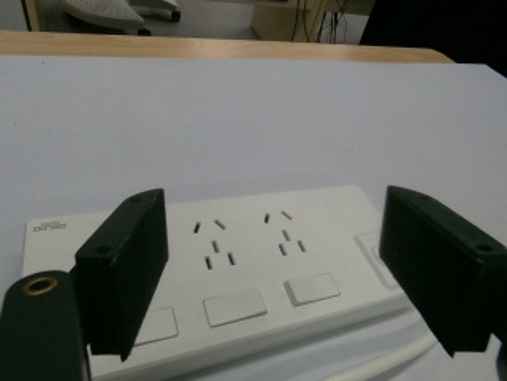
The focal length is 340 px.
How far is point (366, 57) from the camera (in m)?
0.541
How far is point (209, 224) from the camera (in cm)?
19.7
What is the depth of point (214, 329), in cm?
15.6
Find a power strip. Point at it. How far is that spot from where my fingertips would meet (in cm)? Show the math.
Where the fingertips would meet: at (270, 210), depth ≈ 11.2 cm
Power strip: at (278, 277), depth ≈ 18.2 cm
Ahead = object depth − fingertip depth = 18.2 − 11.2 = 7.0 cm
Right of the fingertips ≈ 1.1 cm
Down from the fingertips ≈ 4.0 cm
Distance = √(ahead² + right² + down²) = √(7.0² + 1.1² + 4.0²) = 8.1 cm
